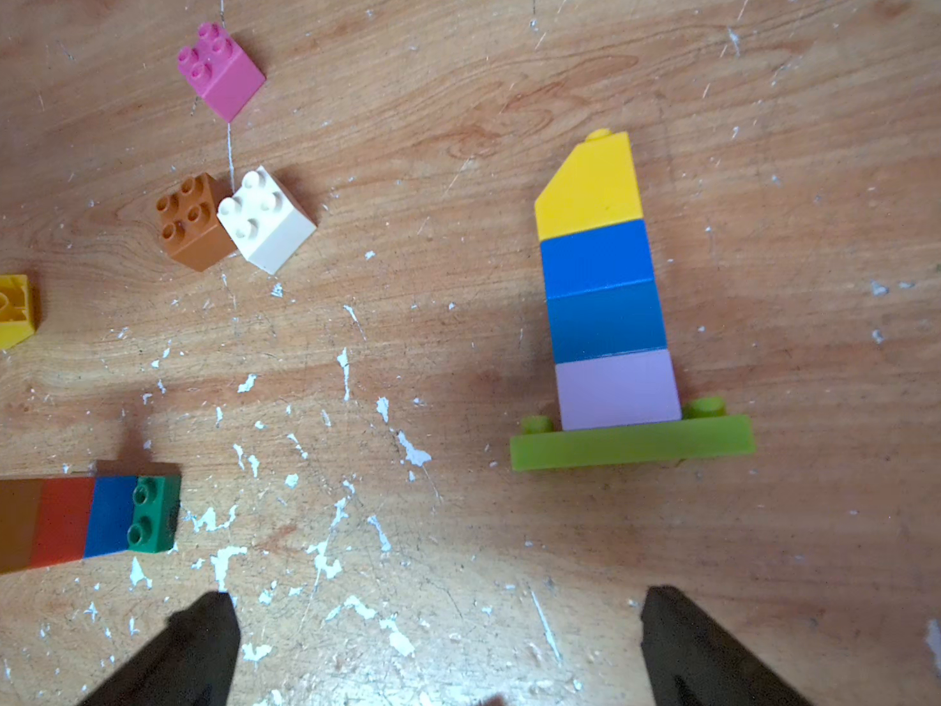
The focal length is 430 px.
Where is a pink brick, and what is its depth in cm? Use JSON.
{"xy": [219, 69], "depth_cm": 22.5}
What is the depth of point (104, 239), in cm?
25.9
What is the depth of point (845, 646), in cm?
12.4
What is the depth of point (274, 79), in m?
0.24
